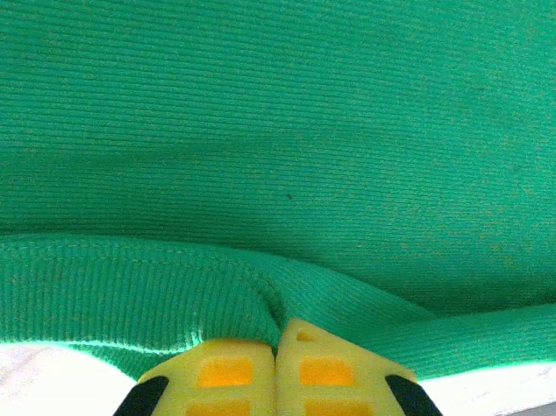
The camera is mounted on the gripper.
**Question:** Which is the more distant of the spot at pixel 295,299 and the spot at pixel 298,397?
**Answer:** The spot at pixel 295,299.

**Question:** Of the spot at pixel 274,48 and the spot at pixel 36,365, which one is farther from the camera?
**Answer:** The spot at pixel 36,365.

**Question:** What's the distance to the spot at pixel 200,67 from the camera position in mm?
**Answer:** 89 millimetres.

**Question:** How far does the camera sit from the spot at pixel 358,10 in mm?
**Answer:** 93 millimetres.

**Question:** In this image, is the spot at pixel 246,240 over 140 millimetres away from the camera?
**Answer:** Nope.

